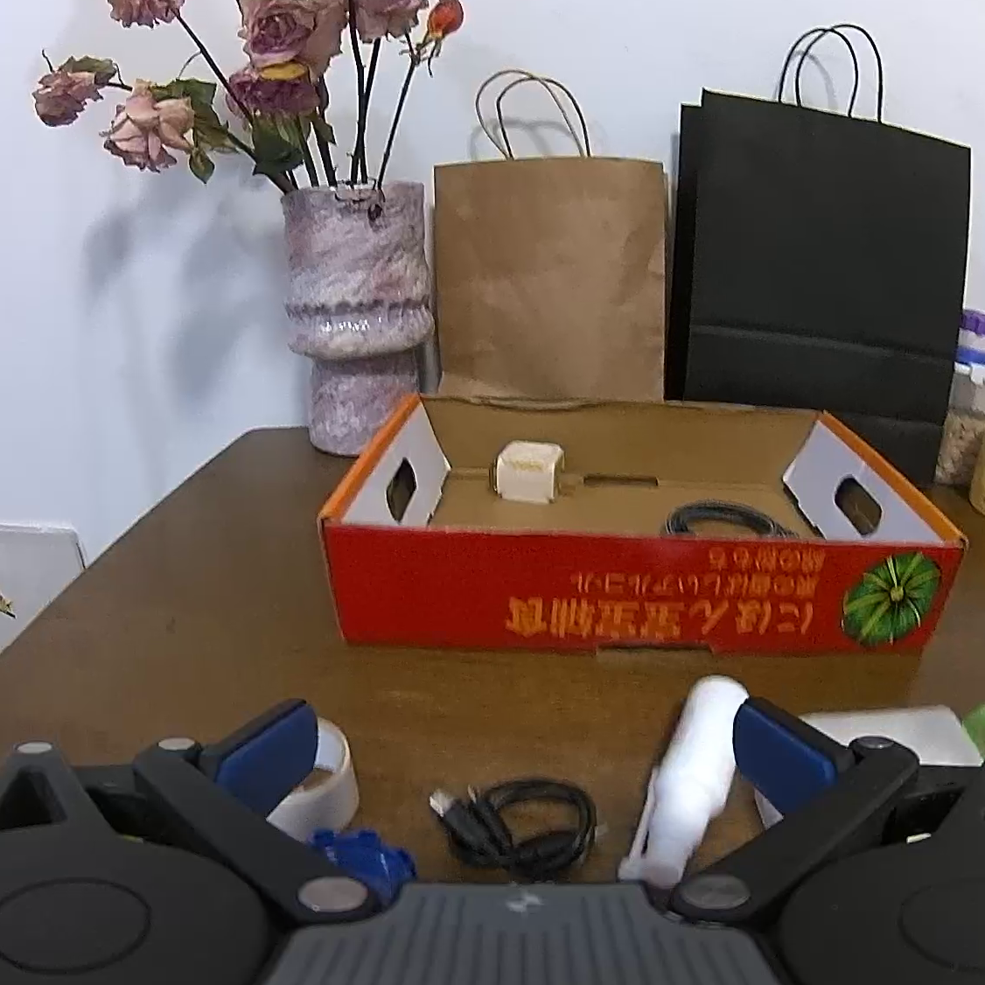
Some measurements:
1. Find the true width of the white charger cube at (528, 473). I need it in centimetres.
It's about 4.8 centimetres across.
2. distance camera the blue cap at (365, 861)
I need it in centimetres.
18.9 centimetres from the camera.
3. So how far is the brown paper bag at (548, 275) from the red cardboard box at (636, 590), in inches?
They're about 13.3 inches apart.
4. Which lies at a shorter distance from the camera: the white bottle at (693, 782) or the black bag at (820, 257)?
Going with the white bottle.
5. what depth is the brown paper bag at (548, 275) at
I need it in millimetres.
The depth is 526 millimetres.
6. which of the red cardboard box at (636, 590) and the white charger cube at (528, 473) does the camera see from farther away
I think the white charger cube.
